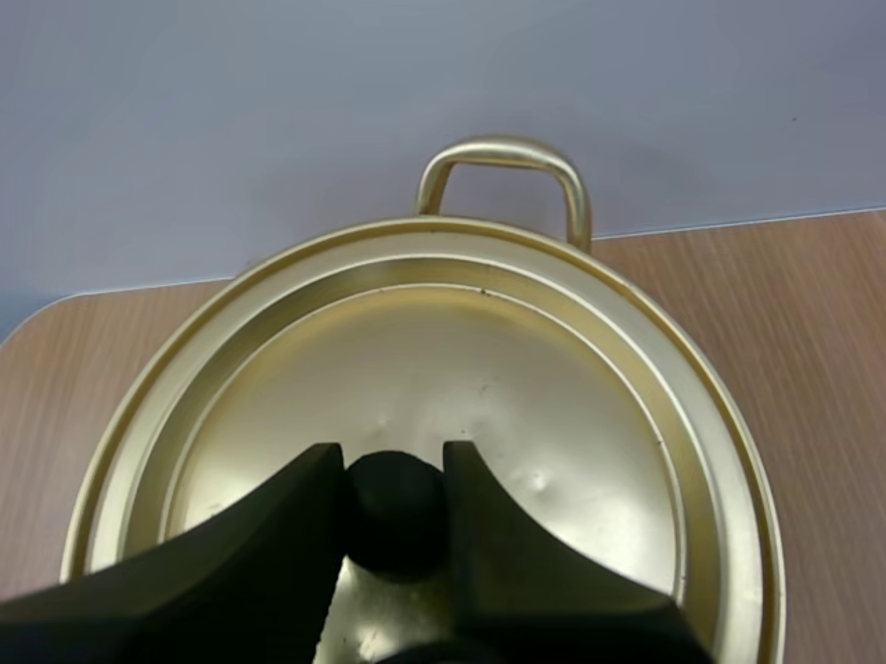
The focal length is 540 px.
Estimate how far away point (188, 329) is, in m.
0.156
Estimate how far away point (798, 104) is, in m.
0.171
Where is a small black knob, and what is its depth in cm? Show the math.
Position in the image: (395, 524)
Opposite edges: (395, 451), (395, 580)
Size in the image = 580 - 451 = 129 px
Real size ~ 2.8 cm
Depth = focal length * real size / size in the image = 540 * 2.8 / 129 = 11.7 cm
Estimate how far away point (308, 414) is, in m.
0.151
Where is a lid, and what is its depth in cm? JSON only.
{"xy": [417, 332], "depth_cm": 15.2}
